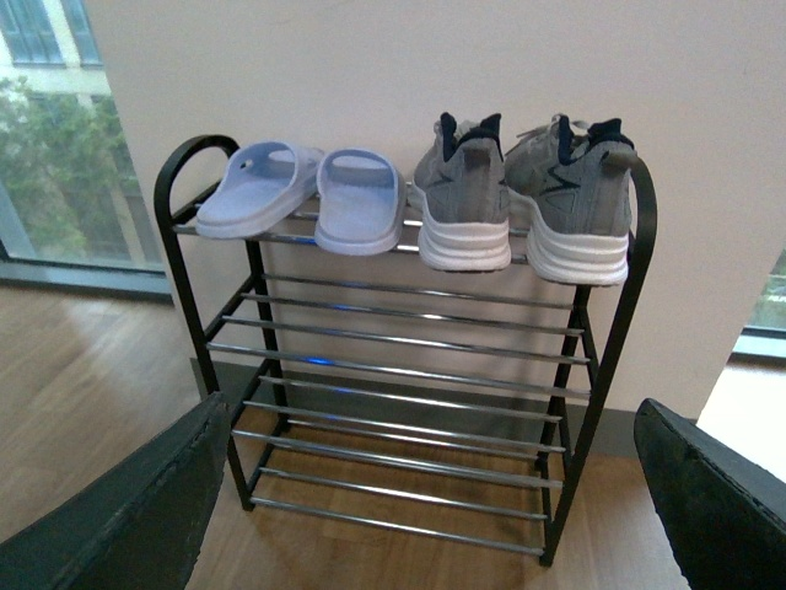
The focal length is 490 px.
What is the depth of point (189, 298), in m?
0.567
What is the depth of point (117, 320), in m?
1.312
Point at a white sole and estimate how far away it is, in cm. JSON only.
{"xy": [451, 246], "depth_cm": 42.7}
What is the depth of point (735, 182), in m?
0.546
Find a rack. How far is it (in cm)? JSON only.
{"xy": [493, 445], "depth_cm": 85.2}
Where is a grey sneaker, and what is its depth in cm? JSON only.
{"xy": [459, 187], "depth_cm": 40.7}
